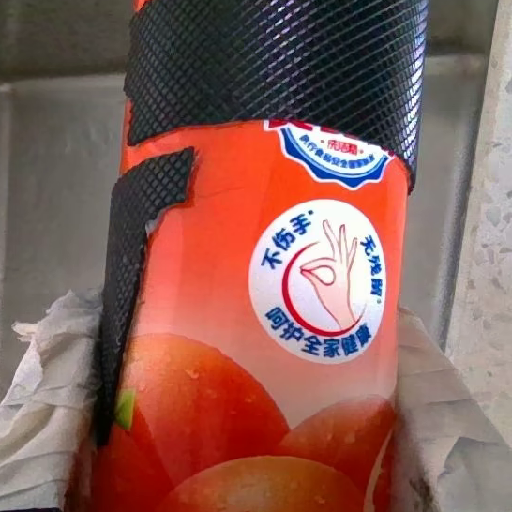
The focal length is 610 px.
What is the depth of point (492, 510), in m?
0.087
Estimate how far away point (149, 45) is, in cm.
10.9
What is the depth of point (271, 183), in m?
0.098
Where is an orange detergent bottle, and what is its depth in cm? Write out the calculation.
Pixel: (241, 465)
Endpoints: (118, 375), (392, 397)
Size in the image = √((392 - 118)² + (397 - 375)²) = 275 px
Actual size ≈ 4.7 cm
Distance from the camera = focal length × actual size / size in the image = 610 × 4.7 / 275 = 10.4 cm
